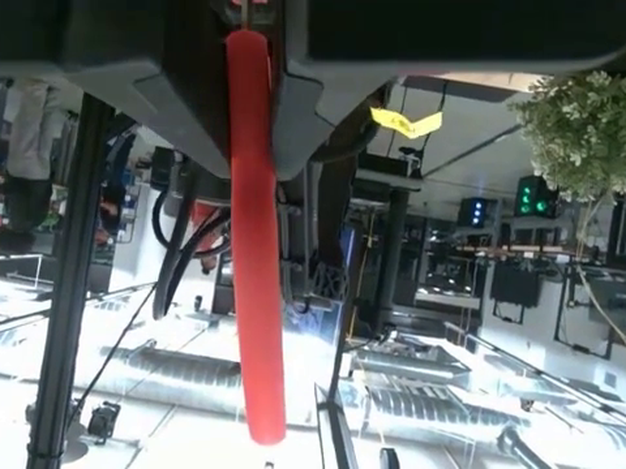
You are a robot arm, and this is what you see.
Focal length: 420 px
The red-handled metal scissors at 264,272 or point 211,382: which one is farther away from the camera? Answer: point 211,382
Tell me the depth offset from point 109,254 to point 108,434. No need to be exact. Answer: approximately -1.4m
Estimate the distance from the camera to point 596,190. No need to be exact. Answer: approximately 0.5m
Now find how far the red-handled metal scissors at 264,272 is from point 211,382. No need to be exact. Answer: approximately 4.4m
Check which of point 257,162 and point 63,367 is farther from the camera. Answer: point 63,367
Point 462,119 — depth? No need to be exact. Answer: approximately 3.3m
